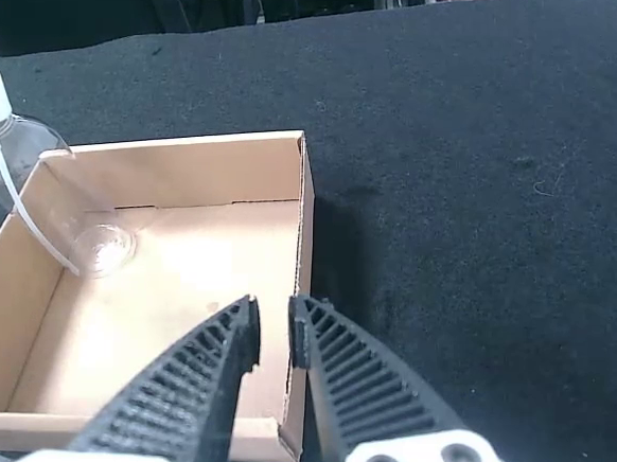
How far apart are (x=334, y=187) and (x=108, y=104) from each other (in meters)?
0.217

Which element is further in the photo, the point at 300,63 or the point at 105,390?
the point at 300,63

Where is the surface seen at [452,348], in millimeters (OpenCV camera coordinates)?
(70, 58, 239)

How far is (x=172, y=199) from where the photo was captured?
1.054ft

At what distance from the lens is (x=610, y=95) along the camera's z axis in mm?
323

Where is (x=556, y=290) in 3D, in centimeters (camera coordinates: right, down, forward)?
(12.5, 3.0, 24.9)

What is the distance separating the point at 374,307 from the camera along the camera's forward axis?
0.258m

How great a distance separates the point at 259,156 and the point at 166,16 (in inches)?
24.56

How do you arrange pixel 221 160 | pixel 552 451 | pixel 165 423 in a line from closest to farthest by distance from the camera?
1. pixel 165 423
2. pixel 552 451
3. pixel 221 160

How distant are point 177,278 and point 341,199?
0.113 meters

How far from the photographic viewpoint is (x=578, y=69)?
34.1 centimetres

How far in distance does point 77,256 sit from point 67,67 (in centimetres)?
22.9

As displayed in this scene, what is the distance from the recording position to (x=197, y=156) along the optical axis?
287mm

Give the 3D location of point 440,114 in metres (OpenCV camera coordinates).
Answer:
(0.090, -0.080, 0.334)

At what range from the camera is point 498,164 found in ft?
0.990

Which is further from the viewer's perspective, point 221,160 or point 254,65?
point 254,65

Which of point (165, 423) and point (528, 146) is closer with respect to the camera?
point (165, 423)

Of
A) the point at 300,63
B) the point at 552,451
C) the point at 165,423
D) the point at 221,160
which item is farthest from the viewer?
the point at 300,63

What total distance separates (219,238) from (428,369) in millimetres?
148

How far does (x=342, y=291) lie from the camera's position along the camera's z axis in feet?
0.875

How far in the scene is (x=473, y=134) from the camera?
32.0cm

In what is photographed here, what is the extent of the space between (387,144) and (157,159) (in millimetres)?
150

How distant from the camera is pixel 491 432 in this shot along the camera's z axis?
0.217 meters
